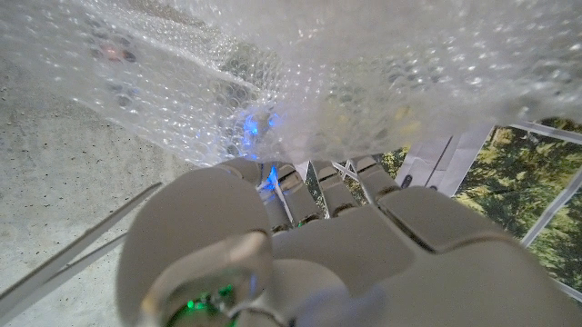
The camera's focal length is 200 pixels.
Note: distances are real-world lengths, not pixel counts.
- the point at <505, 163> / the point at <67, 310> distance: 128.5 cm
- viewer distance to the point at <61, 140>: 55.7 cm
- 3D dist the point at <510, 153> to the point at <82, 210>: 108.0 cm
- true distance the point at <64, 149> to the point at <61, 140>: 2.5 cm
